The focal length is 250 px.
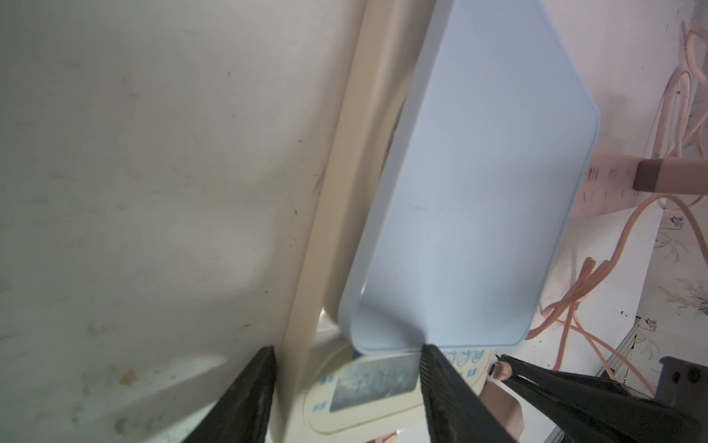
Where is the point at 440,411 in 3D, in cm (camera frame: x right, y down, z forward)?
(2.8, 5.6, 7.7)

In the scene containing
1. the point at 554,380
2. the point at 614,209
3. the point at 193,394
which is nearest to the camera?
the point at 193,394

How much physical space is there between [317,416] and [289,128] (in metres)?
0.094

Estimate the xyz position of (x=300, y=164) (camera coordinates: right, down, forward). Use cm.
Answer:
(-1.7, -1.8, 8.6)

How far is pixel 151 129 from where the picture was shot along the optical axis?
0.064 m

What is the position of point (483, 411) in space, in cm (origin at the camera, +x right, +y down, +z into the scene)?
(3.4, 4.7, 6.4)

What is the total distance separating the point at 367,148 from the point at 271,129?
3.2 centimetres

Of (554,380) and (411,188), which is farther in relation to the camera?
(554,380)

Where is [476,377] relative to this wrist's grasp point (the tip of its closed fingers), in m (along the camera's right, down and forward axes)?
(0.072, 0.034, 0.046)

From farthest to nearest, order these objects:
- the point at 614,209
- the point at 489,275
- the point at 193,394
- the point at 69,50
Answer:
the point at 614,209, the point at 489,275, the point at 193,394, the point at 69,50

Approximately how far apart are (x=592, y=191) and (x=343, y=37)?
0.196 m

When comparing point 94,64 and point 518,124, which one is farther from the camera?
point 518,124

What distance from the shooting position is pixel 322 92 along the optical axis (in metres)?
0.085

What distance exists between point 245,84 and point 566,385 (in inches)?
8.76

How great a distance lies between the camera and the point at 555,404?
0.149 metres

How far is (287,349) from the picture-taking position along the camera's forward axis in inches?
3.60

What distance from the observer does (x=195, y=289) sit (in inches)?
3.08

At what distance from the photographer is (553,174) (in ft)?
0.372

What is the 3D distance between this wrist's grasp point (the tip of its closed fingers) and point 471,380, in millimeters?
86

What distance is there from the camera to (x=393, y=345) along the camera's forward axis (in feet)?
0.285

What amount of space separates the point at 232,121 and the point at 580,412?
0.227 metres

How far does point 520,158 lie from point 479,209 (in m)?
0.028

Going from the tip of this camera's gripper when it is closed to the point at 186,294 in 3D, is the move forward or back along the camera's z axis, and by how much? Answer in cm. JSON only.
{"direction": "back", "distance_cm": 1.8}

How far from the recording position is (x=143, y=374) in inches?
2.96

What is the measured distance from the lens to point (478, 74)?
7.7cm

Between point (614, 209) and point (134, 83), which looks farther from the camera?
point (614, 209)

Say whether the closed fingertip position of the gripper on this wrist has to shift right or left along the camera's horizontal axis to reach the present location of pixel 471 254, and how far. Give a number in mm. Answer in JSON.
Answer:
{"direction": "right", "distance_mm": 46}
